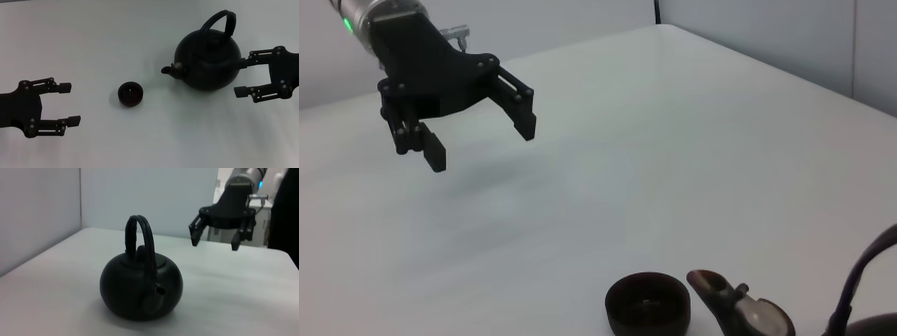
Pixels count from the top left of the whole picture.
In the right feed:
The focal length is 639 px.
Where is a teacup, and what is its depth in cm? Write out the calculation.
Pixel: (647, 309)
Endpoints: (607, 313), (690, 313)
Apparent size = 690 - 607 = 83 px
Actual size ≈ 4.9 cm
Distance from the camera = focal length * actual size / apparent size = 639 * 4.9 / 83 = 37.7 cm
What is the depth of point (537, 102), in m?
0.774
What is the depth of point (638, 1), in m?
0.971
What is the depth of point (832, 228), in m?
0.472
